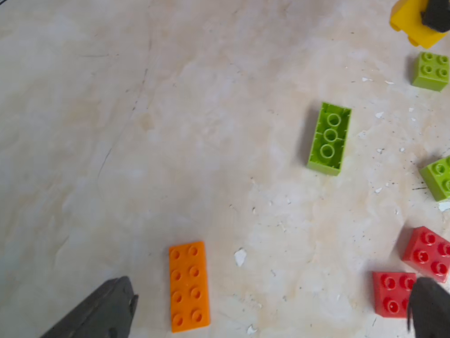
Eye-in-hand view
Operator: If the image were flipped top to bottom before planning, on which side, right or left, would the lime-green brick at [332, 125] appear?
A) right
B) left
Robot: A
Operator: If I slice the image with a vertical cut through the gripper, which piece, left or right, would contain the lime-green brick at [332, 125]?
A) left
B) right
Robot: B
